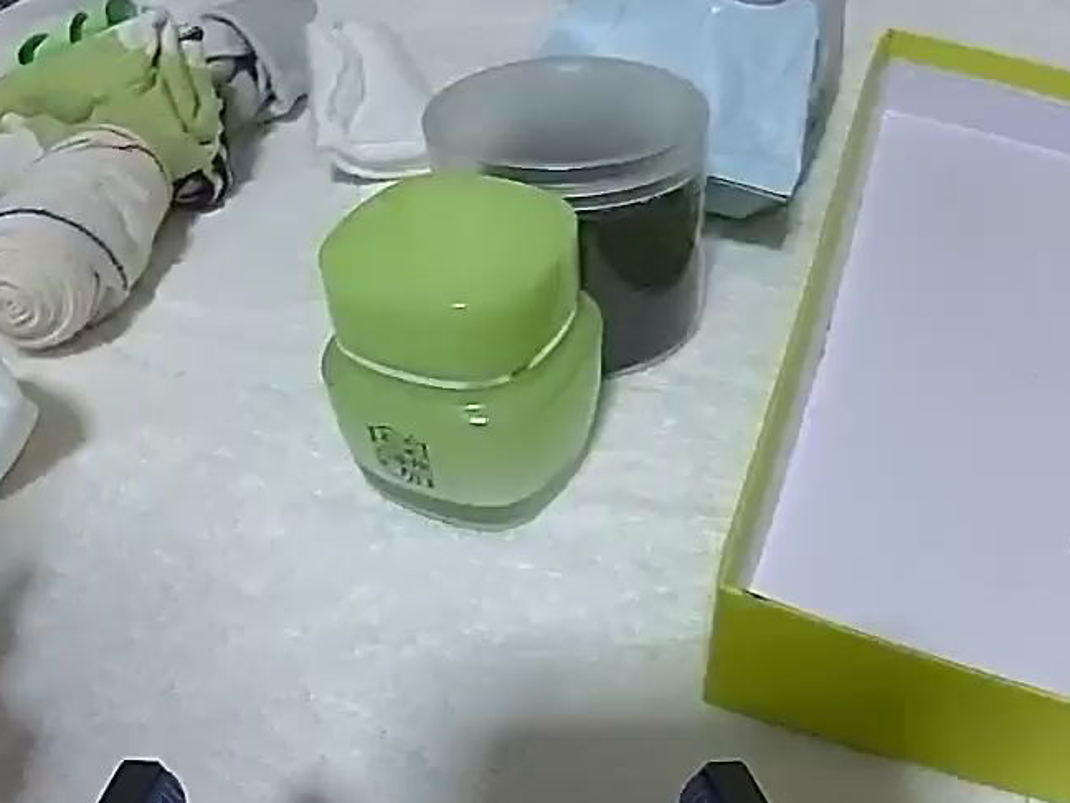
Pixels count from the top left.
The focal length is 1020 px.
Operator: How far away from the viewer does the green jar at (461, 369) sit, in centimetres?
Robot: Maybe 18.7 cm.
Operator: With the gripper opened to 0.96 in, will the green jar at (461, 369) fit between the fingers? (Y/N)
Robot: N
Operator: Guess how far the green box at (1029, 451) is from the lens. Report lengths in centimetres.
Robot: About 21.1 cm from the camera.
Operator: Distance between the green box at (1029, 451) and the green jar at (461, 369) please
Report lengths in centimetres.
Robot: approx 14.0 cm
